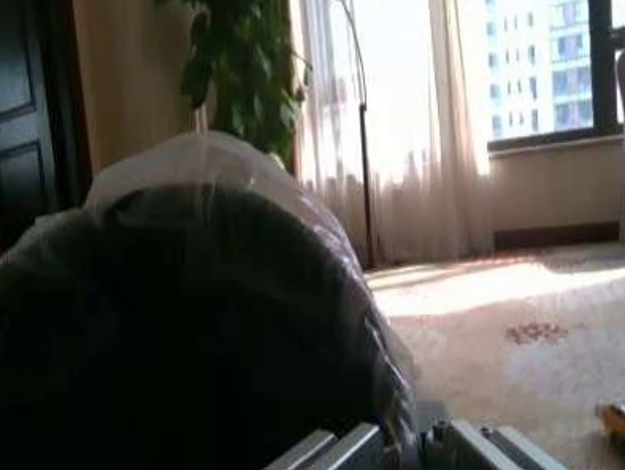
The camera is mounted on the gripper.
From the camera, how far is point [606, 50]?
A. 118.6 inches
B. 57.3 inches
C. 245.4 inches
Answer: A
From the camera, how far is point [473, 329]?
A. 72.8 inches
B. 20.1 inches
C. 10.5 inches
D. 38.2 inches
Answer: A
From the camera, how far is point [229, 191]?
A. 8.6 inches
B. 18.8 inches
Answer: A
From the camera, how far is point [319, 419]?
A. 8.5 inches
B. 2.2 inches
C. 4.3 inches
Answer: A
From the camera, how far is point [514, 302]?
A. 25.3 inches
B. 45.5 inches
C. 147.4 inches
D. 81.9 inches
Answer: D
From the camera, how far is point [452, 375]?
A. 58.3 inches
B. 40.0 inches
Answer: A
